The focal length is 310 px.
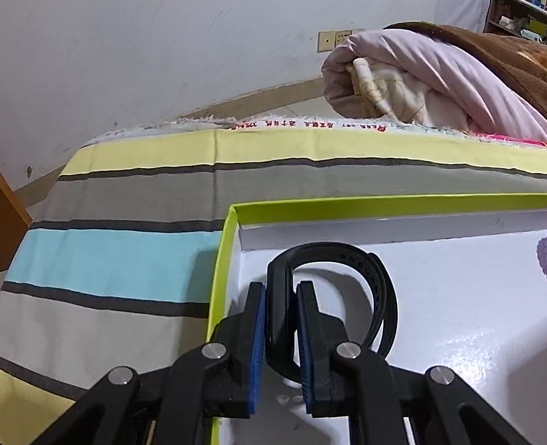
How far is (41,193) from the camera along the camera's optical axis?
90.3 centimetres

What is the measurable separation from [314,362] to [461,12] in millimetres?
2084

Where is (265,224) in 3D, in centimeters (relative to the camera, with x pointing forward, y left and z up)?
(14.4, 0.4, -0.1)

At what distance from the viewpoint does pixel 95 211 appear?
0.180 metres

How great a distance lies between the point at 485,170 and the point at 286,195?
6.27 inches

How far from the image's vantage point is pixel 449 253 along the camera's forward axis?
0.494 feet

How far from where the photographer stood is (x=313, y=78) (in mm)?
1201

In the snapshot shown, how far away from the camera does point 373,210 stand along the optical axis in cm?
14.2

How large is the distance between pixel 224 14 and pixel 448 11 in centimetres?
132.6

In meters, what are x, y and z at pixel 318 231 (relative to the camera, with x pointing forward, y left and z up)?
(0.148, -0.022, -0.004)

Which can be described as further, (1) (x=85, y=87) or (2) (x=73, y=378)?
(1) (x=85, y=87)

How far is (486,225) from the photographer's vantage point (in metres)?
0.151

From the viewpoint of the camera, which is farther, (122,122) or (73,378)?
(122,122)

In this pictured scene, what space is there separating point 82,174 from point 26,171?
3.305ft

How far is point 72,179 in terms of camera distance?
205 mm

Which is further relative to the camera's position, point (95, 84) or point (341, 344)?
point (95, 84)

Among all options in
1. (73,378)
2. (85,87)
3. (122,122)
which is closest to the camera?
(73,378)

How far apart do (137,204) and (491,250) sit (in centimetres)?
22.2

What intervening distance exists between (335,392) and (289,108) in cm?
125.4

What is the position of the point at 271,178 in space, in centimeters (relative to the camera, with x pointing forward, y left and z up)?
(19.5, 0.2, 2.8)

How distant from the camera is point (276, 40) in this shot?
1004 mm

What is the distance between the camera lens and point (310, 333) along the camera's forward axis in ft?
0.281

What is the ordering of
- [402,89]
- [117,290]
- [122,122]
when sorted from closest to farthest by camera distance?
1. [117,290]
2. [402,89]
3. [122,122]
